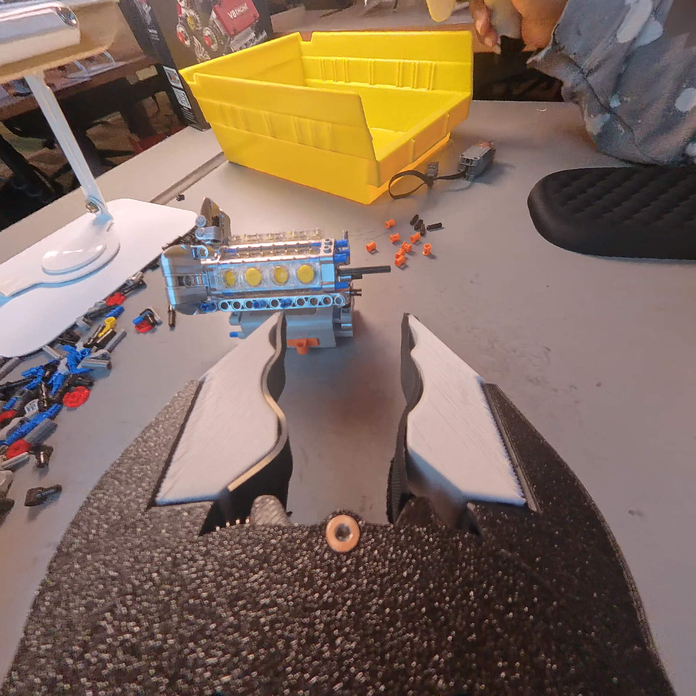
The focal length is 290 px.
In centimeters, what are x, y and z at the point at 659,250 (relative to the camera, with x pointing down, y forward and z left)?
(-7.9, 23.7, -25.3)

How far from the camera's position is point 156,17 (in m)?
0.42

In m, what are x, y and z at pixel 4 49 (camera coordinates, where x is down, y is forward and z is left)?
(-0.202, 0.197, 0.232)

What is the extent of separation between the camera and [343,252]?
0.603ft

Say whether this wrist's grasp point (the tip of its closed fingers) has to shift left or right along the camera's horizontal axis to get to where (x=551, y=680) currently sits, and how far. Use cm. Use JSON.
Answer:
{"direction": "right", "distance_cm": 2.6}

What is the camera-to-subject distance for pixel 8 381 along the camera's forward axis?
22.0cm

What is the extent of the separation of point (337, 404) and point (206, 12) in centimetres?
64.0

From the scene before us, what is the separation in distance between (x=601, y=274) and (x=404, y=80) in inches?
14.29

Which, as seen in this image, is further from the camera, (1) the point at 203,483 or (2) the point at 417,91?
(2) the point at 417,91

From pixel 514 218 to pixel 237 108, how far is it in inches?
13.04

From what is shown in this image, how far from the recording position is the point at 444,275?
256 mm

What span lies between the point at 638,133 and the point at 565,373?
0.973 feet

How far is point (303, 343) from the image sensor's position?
0.21 meters

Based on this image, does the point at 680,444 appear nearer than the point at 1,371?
Yes

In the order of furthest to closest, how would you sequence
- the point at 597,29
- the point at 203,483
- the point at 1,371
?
the point at 597,29
the point at 1,371
the point at 203,483

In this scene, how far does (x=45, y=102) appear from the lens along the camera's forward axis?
10.14 inches

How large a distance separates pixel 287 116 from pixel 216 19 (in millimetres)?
349

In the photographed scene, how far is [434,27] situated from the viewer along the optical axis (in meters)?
0.45

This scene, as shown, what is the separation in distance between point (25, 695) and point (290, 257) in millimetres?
168

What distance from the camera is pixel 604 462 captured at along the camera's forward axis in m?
0.16

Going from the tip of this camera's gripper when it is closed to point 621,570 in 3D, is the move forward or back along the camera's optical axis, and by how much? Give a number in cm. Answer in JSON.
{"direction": "back", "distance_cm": 10.2}

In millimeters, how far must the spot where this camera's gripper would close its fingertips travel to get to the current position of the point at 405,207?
233

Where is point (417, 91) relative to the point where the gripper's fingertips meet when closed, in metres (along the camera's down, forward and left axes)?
(-0.327, 0.236, -0.092)

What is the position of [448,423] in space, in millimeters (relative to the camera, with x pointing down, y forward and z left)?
(20, 79, -27)

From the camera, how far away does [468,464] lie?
68mm

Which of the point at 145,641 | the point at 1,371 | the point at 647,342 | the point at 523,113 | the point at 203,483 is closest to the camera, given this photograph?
the point at 145,641

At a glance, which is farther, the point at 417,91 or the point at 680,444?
the point at 417,91
